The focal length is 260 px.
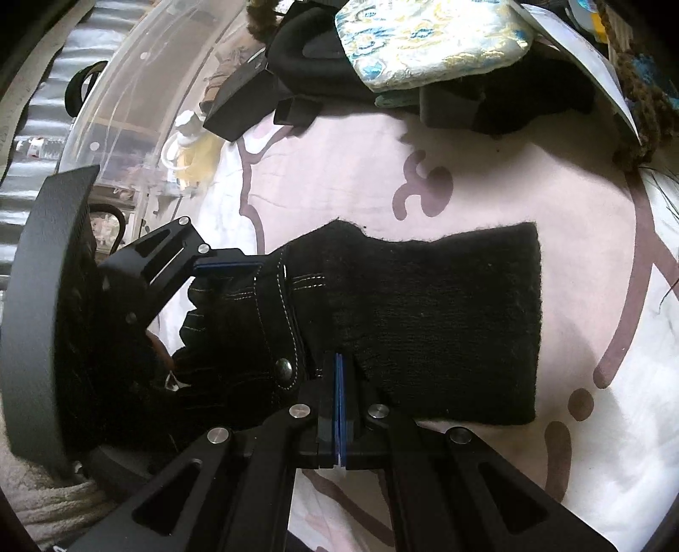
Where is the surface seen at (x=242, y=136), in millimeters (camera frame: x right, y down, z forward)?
(-96, -151, 210)

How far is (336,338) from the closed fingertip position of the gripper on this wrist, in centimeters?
2.6

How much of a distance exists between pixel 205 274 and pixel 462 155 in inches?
5.54

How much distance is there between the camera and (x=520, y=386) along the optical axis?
70 mm

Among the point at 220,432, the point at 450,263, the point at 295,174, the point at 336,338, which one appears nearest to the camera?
the point at 220,432

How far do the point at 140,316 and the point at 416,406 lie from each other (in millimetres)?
133

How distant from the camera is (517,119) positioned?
6.7 cm

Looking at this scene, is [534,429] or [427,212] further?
[427,212]

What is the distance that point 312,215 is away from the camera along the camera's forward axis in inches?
5.44

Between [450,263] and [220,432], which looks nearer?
[220,432]

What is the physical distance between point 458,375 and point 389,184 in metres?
0.085

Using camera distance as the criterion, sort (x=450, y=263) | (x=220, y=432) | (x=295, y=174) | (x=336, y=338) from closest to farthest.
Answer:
(x=220, y=432), (x=450, y=263), (x=336, y=338), (x=295, y=174)

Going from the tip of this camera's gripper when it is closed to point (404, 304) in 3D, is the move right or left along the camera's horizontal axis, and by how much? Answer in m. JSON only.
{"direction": "right", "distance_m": 0.022}

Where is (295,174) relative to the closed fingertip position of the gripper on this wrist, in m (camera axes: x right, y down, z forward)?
(-0.030, -0.111, 0.023)

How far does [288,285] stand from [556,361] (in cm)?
11.2

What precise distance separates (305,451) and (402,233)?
88 mm

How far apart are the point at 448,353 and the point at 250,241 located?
0.150 meters

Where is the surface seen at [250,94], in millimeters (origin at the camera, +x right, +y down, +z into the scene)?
(-77, -166, 165)

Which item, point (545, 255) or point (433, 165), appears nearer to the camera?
point (545, 255)

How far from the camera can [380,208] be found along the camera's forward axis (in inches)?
4.41

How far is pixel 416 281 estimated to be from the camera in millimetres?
93

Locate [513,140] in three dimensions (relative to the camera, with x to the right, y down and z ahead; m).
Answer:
(0.069, -0.061, 0.075)

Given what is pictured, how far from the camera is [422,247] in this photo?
0.094 meters

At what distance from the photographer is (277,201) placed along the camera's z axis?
0.161m

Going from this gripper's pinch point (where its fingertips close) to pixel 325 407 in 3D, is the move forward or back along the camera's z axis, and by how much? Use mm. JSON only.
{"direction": "back", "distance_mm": 49}

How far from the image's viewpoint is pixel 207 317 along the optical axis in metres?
0.134

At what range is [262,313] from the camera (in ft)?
0.393
